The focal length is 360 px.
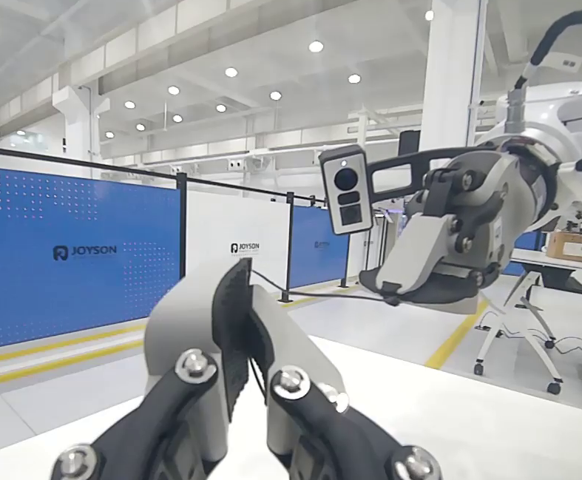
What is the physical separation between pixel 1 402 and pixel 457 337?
280.6cm

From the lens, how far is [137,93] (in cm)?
558.7

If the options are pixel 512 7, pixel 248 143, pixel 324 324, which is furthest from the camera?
pixel 248 143

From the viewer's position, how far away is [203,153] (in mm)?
5607

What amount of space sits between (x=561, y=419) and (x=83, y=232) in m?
2.116

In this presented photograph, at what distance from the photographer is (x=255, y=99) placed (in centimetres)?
561.4

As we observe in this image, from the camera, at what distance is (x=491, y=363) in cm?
220.5

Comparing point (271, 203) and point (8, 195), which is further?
point (271, 203)

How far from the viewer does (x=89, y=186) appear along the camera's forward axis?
191.8 centimetres

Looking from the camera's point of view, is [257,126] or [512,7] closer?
[512,7]

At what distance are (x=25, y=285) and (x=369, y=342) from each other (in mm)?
2157

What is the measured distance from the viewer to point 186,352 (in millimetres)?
82

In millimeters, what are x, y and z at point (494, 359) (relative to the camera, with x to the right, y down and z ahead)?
(1268, 746, 2279)

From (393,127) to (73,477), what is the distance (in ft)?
18.035

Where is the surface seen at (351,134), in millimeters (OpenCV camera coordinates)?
(870, -1522, 5577)

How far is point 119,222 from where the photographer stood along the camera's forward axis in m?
2.074

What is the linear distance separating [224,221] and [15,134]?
4.962 meters

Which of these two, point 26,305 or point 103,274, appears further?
point 103,274

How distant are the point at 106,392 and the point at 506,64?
17.476 feet

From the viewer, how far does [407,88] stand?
195.04 inches

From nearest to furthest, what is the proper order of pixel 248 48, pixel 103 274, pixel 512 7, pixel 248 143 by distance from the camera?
1. pixel 103 274
2. pixel 512 7
3. pixel 248 48
4. pixel 248 143

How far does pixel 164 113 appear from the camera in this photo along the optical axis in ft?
18.461

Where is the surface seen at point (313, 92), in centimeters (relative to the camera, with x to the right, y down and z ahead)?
(30.0, -210.7, 544.1)
